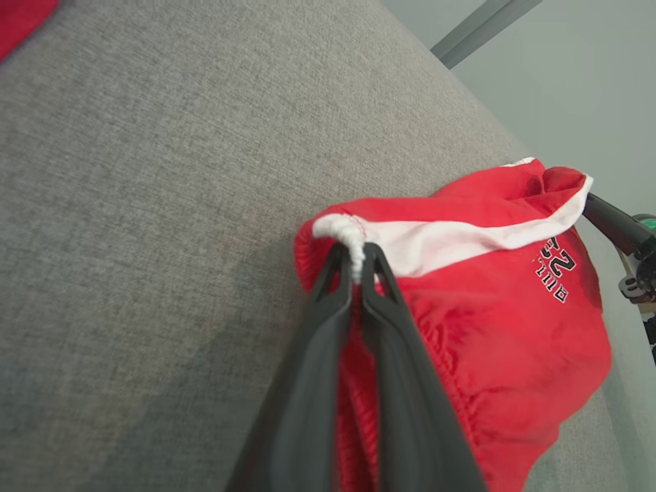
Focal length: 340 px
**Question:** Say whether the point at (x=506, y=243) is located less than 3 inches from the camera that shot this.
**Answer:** no

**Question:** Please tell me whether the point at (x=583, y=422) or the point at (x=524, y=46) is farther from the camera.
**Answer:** the point at (x=524, y=46)

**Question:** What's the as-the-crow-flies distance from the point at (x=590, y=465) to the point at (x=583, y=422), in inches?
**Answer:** approx. 1.2 inches

